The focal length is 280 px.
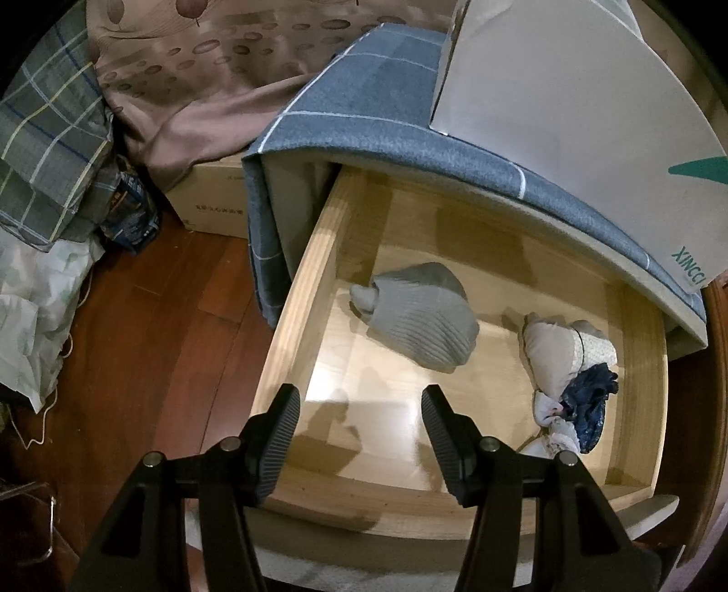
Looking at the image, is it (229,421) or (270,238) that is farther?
(229,421)

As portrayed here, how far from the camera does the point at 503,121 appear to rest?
0.326ft

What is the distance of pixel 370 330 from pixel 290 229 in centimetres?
9.9

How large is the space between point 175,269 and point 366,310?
566mm

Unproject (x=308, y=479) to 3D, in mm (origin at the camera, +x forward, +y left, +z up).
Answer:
(156, 33, -107)

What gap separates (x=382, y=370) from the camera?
21.5 centimetres

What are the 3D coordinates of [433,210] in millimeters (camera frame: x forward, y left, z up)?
(270, -77, 107)

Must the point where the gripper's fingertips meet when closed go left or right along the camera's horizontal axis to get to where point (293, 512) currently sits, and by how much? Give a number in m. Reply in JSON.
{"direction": "left", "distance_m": 0.033}

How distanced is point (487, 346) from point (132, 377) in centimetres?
66.7

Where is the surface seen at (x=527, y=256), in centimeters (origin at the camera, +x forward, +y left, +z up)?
(26.5, -18.4, 6.2)

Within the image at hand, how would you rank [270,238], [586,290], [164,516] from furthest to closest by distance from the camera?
1. [586,290]
2. [270,238]
3. [164,516]

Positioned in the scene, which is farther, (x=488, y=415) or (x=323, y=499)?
(x=488, y=415)

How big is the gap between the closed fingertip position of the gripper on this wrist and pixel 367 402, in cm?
8.2

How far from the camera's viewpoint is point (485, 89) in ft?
0.290

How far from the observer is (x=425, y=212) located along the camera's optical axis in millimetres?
268

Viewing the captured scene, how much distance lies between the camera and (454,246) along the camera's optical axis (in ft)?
0.848

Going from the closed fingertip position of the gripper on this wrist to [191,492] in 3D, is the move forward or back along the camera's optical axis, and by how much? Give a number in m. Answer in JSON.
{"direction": "back", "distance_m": 0.075}

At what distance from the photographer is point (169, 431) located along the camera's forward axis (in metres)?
0.434

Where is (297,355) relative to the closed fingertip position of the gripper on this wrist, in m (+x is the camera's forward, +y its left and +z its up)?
(0.017, 0.033, 0.012)

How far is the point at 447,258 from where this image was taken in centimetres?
25.3

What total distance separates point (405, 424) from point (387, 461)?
3.3cm

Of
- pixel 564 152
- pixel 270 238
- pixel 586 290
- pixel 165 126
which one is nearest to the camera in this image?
pixel 564 152

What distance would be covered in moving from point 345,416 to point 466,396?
3.94 inches

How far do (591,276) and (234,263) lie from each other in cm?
65.3

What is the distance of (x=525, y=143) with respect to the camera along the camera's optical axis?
0.342 feet

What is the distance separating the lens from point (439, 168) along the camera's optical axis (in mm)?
107

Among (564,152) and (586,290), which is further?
(586,290)
